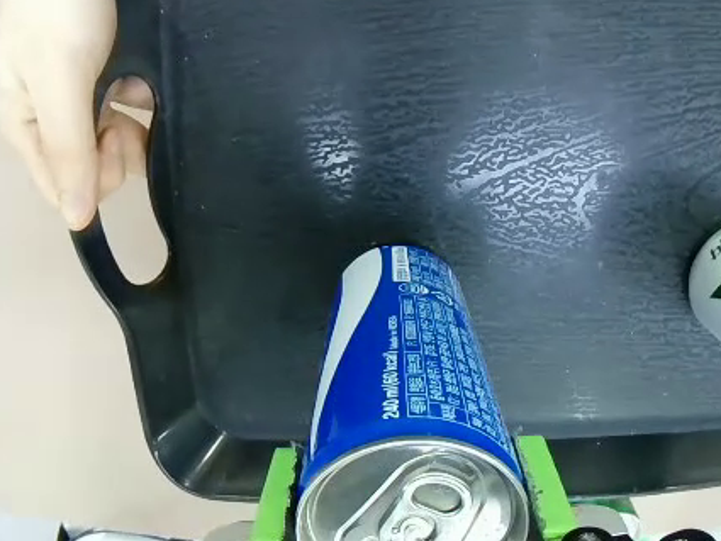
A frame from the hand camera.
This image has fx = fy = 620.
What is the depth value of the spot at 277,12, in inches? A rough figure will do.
9 in

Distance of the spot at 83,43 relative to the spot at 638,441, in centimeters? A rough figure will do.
30 cm

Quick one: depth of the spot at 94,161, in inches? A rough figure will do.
8 in

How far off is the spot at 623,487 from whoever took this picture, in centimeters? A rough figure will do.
26 cm

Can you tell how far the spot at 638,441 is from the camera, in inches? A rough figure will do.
11 in

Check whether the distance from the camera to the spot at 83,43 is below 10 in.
yes

